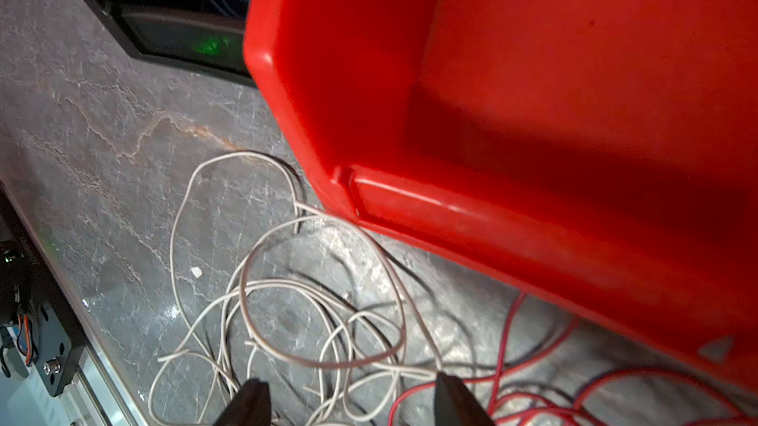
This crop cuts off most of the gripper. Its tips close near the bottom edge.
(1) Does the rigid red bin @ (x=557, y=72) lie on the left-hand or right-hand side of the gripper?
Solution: right
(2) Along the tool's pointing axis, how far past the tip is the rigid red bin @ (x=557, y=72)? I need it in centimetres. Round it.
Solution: 6 centimetres
